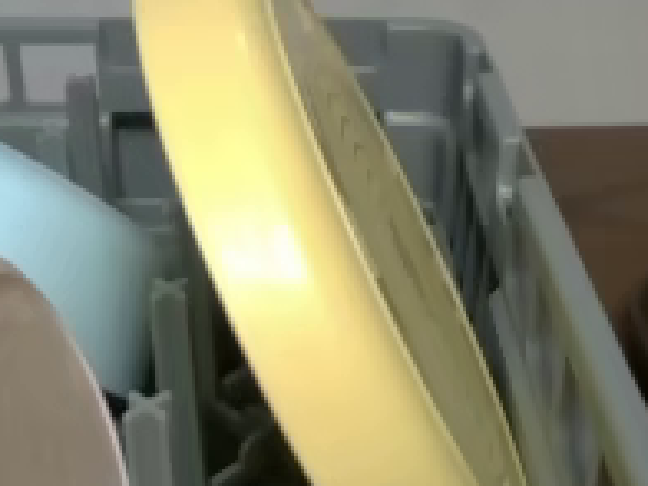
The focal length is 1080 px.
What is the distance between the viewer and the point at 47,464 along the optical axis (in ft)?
0.740

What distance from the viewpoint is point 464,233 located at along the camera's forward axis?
0.436 m

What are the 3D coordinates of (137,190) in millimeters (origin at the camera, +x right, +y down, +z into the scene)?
(-87, -24, 507)

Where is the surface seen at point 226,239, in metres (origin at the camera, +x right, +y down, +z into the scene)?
(-0.016, 0.000, 0.183)

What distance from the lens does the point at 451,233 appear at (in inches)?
18.25

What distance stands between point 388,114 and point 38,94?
0.166 m

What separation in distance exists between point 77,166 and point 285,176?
1.018 feet

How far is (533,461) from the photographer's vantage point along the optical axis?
0.935 ft

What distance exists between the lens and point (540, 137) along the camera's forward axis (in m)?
0.603

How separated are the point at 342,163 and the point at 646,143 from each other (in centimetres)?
41.6

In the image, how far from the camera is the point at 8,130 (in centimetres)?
47.2

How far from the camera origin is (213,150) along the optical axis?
7.37 inches

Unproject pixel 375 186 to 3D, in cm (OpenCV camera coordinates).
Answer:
(1.2, -1.3, 25.7)

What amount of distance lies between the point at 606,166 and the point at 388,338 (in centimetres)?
40.8

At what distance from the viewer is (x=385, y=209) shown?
0.831ft

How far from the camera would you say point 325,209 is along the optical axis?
0.621 ft
